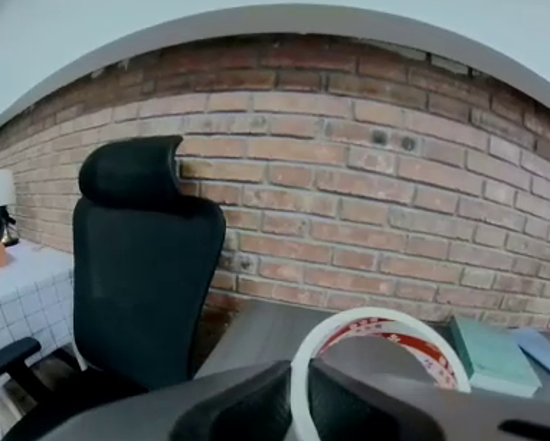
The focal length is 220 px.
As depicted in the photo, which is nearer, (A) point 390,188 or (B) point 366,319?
(B) point 366,319

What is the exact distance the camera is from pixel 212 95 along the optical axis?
535mm

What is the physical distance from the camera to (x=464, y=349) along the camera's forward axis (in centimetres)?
30.6

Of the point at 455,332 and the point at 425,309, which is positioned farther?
the point at 425,309

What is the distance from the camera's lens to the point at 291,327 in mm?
436

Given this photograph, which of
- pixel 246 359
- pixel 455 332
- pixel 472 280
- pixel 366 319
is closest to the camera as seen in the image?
pixel 366 319

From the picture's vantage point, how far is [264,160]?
52.8 centimetres

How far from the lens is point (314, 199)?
0.508 meters

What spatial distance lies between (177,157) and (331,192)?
415mm

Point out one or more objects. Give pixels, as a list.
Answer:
- band (303, 394)

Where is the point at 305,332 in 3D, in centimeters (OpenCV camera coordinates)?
(6.4, 23.9, 42.2)

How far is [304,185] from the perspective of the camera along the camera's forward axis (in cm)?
51.0

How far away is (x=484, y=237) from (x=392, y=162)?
1.055 ft

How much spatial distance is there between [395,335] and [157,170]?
1.598 feet

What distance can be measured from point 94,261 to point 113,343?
0.227 meters

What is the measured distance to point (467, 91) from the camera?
399mm

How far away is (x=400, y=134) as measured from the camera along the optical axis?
17.80 inches

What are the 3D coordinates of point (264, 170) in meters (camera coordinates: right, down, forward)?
(-0.027, -0.120, 0.527)
